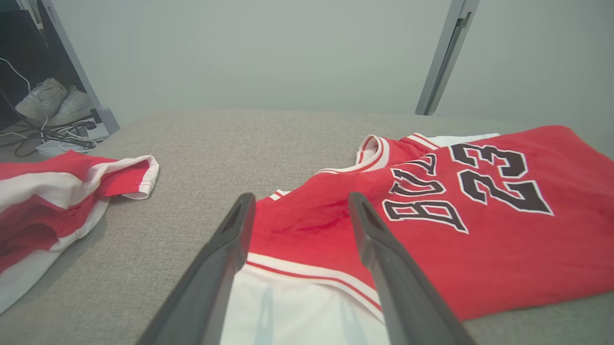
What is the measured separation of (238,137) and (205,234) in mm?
163

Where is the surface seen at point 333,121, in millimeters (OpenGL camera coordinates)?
(41, 98, -370)

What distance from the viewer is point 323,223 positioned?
7.40 inches

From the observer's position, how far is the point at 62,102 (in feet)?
3.368

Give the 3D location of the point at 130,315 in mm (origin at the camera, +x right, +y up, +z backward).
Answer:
(-117, -88, -151)

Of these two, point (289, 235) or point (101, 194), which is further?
point (101, 194)

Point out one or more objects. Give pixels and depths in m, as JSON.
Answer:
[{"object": "white sleeve", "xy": [307, 311], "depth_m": 0.154}]

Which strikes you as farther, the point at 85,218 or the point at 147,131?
the point at 147,131

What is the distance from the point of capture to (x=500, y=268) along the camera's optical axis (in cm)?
16.6

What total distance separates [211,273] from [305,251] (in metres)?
0.116

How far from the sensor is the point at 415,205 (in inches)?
8.08

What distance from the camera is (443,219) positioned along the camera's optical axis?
19.5 cm

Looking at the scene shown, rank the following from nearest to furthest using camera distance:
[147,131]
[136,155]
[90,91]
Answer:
[136,155] < [147,131] < [90,91]

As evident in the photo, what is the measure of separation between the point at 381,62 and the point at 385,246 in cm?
65.1

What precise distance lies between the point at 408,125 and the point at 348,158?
5.86 inches

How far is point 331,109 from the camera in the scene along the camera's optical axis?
68.7cm

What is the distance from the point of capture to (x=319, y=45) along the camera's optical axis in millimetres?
582

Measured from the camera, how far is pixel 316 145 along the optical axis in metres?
0.306
